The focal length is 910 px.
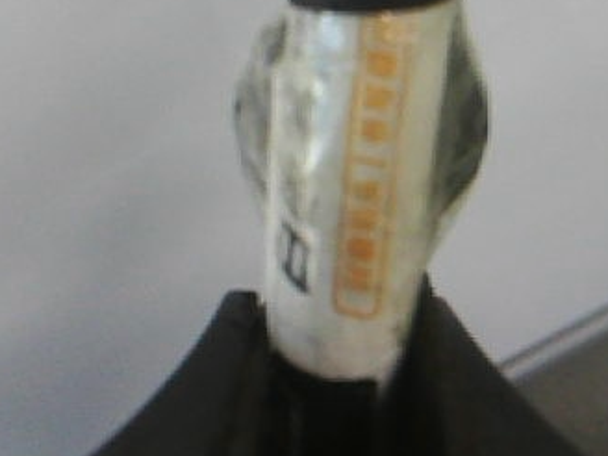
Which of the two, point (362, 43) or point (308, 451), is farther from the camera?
point (308, 451)

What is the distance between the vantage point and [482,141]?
0.102 meters

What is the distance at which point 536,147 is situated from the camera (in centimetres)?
24.9

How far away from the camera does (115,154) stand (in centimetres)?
20.4

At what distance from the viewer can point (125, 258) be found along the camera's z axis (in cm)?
22.7

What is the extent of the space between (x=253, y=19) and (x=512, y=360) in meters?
0.183

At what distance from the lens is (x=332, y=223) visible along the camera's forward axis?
0.298ft

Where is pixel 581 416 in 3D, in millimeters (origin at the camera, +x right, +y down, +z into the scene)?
(290, 196, 964)

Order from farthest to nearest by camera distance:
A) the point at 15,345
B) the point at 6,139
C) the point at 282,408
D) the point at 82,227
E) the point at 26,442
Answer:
1. the point at 26,442
2. the point at 15,345
3. the point at 82,227
4. the point at 6,139
5. the point at 282,408

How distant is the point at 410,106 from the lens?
85 millimetres

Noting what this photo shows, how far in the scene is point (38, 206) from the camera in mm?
207

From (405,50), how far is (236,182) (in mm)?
143

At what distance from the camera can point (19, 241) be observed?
21.2 centimetres

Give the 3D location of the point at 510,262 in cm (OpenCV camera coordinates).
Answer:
(6.5, 1.1, 28.4)

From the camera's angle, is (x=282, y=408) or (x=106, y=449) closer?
(x=106, y=449)

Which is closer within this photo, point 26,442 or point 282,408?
point 282,408

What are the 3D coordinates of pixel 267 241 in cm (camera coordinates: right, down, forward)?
(-0.4, 0.2, 10.2)

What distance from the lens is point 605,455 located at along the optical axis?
956 millimetres

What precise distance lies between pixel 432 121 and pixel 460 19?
10 millimetres

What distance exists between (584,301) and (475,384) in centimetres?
23.6

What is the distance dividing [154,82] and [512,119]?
0.097 metres

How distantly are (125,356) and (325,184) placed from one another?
176 mm

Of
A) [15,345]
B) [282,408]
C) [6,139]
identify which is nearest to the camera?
[282,408]
